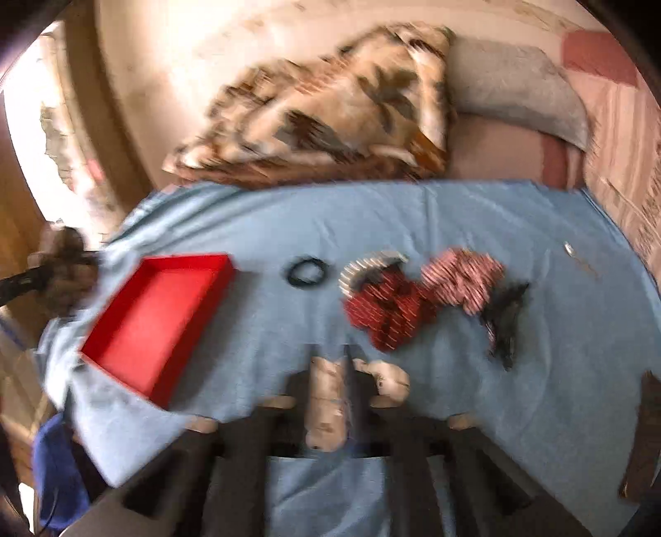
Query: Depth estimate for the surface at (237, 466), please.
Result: 0.049 m
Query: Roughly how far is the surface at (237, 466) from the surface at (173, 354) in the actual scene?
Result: 0.246 m
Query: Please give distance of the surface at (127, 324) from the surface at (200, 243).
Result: 0.219 m
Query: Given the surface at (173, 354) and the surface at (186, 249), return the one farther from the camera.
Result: the surface at (186, 249)
